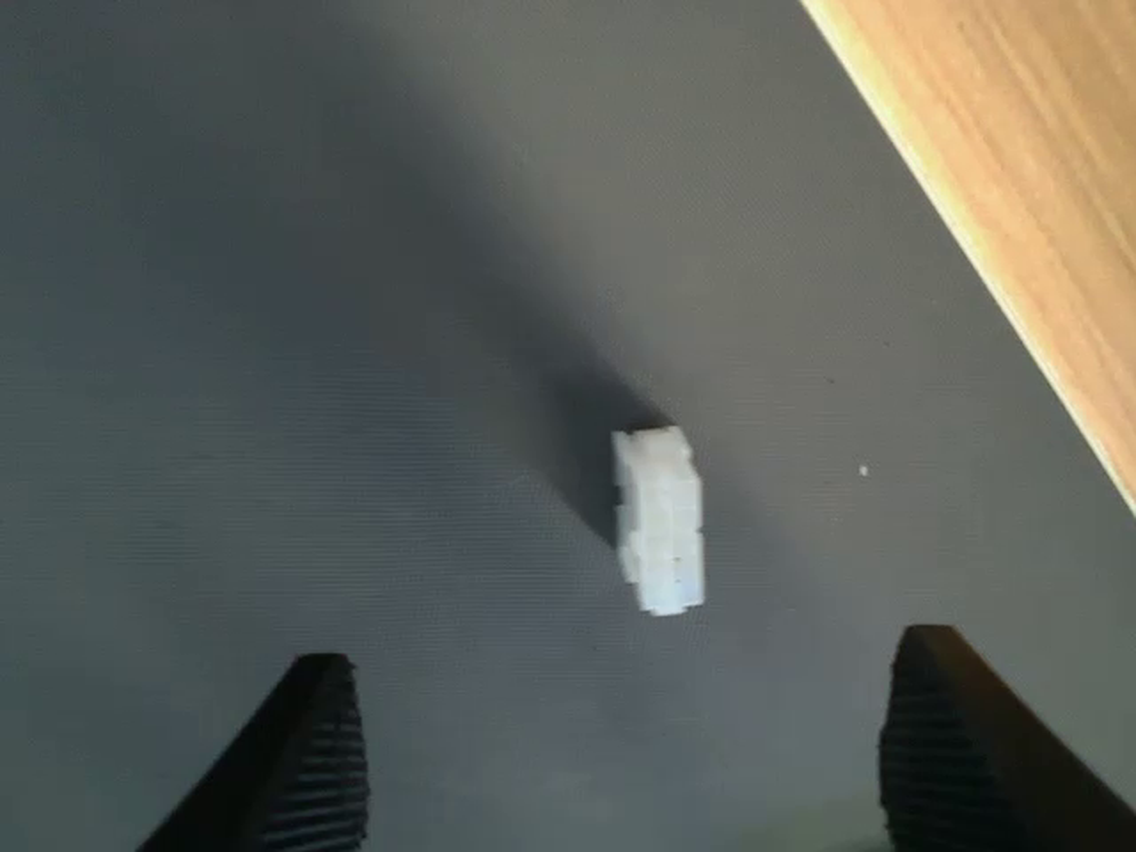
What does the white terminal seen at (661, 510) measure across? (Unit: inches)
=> 0.6in
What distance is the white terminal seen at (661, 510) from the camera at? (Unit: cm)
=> 18.7cm
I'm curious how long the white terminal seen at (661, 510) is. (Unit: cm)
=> 3.4cm
